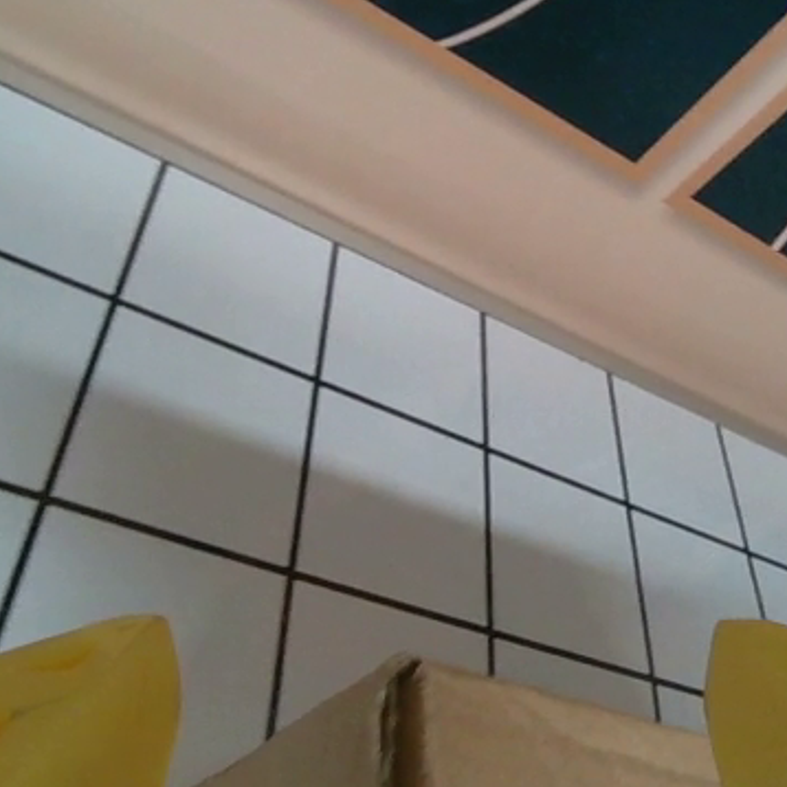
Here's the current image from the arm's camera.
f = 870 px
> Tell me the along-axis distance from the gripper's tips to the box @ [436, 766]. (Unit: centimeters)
4 centimeters.
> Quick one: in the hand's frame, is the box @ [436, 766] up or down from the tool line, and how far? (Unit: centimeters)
Down 7 centimeters.
